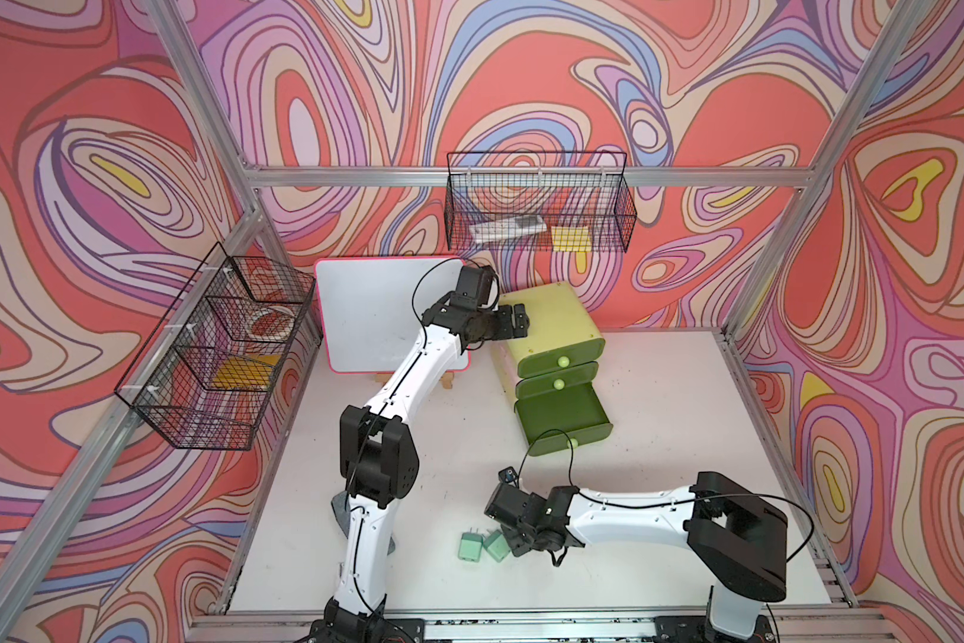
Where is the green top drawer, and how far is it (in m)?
(588, 350), 0.922 m
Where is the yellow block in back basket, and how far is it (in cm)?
(569, 235), 92.2 cm
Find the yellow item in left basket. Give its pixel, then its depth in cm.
(237, 372), 72.9 cm
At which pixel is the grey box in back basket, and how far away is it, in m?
(491, 229), 0.906 m
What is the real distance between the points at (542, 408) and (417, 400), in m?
0.469
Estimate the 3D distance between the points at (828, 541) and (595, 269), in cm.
78.7
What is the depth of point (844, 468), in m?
0.851
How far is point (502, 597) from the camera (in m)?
0.799
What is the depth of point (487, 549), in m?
0.839
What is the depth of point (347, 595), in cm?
63.8
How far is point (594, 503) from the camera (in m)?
0.584
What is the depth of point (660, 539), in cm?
52.4
